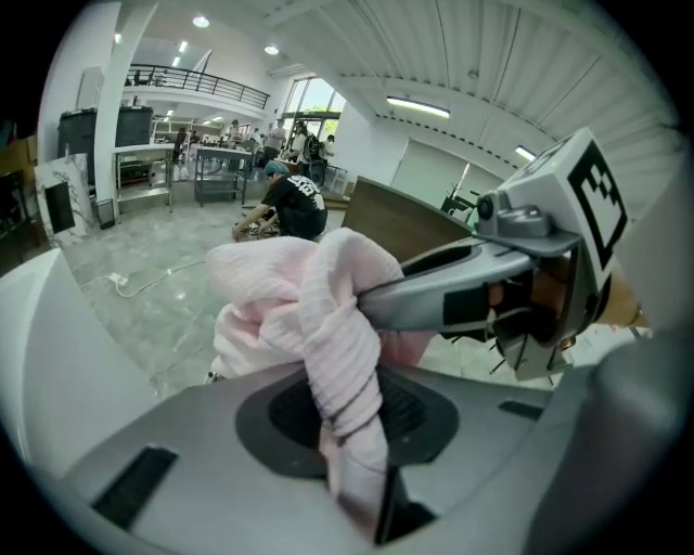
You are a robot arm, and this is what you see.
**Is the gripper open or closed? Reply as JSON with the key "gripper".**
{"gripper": "closed"}

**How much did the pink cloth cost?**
I can't tell the cloth's price from a photo.

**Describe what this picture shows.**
A fisheye view from a gripper shows a twisted pink cloth held in front of the camera, with a person in a black T-shirt crouching on the floor of a large, bright indoor space and other people further back.

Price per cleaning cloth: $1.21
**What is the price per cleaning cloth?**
$1.21

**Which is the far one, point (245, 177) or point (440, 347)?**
point (245, 177)

